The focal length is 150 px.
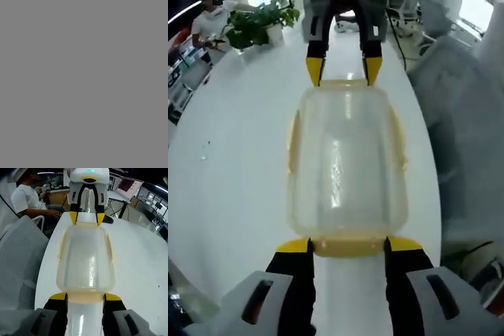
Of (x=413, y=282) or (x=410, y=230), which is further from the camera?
(x=410, y=230)

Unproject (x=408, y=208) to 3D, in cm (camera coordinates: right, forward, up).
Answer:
(11.9, 21.9, -6.8)

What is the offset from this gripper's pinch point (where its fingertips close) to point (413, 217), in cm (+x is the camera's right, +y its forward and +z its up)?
(12.0, 9.0, -3.4)

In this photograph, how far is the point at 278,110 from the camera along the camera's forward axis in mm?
318

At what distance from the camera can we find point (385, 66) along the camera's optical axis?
339 millimetres

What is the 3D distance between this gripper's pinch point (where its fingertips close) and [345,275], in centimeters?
14.4

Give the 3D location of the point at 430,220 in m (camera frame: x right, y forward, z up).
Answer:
(0.162, 0.207, -0.092)

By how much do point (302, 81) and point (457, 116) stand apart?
0.380 m

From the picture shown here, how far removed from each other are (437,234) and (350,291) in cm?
18.0

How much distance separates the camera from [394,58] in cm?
35.2

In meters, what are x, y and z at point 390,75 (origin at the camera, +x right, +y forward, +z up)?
(0.140, 0.323, 0.247)

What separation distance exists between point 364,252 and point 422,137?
25.2cm

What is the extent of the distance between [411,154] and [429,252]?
0.600 ft

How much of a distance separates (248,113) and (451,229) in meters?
0.529

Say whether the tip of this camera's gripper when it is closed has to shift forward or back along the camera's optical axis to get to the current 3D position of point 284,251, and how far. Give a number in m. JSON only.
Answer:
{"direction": "back", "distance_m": 0.041}

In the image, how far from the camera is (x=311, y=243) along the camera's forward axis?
102 millimetres

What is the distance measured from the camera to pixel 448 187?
8.63 inches

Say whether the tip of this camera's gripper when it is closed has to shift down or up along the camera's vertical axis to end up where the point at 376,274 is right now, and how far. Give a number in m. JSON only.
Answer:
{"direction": "down", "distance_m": 0.125}

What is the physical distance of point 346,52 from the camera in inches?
15.01

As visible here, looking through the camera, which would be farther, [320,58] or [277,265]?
[320,58]

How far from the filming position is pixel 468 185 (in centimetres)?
17.4

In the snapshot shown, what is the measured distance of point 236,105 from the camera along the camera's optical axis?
1.177 feet

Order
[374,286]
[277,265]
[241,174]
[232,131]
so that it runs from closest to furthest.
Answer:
1. [277,265]
2. [374,286]
3. [241,174]
4. [232,131]

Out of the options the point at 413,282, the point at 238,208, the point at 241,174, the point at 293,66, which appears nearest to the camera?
the point at 413,282

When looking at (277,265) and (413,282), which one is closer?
(413,282)

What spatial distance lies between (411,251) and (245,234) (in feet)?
0.951

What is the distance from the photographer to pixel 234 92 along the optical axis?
390 mm
